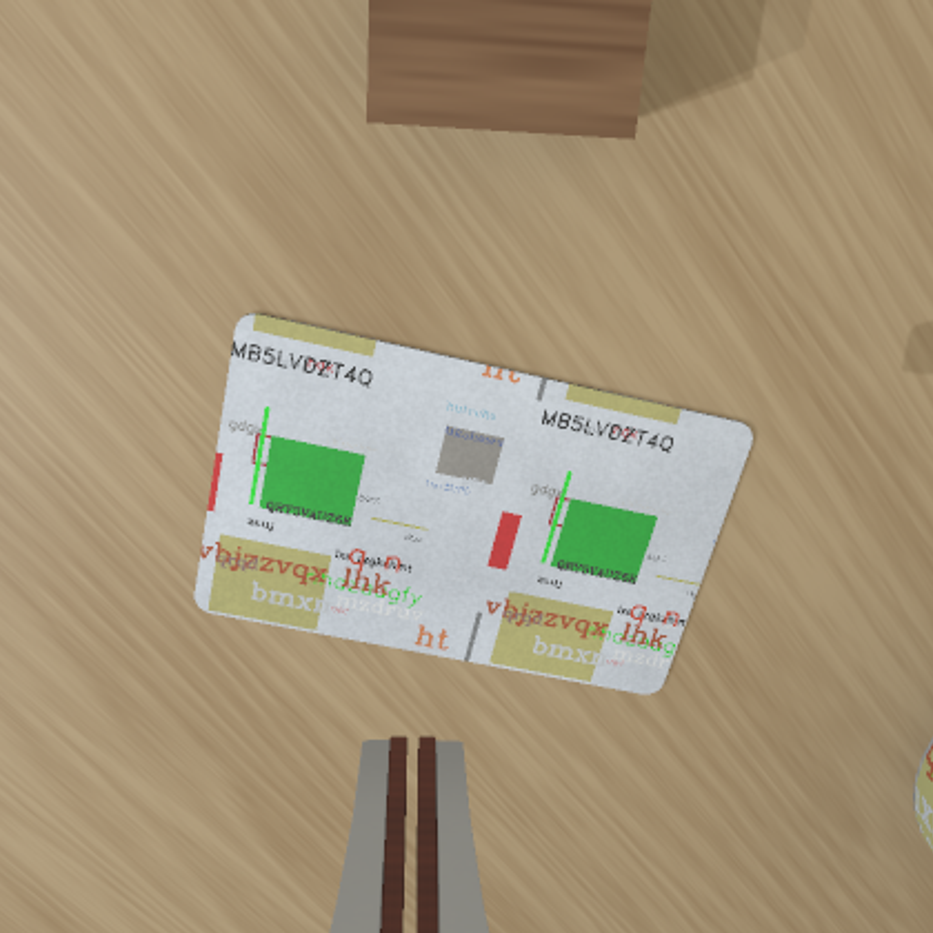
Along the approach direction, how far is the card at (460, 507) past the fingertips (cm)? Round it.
8 centimetres
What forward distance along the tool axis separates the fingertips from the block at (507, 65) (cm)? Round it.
6 centimetres
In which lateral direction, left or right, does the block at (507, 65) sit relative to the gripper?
right
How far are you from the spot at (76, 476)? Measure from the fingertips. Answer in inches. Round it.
4 inches
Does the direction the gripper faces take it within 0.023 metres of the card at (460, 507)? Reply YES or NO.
YES
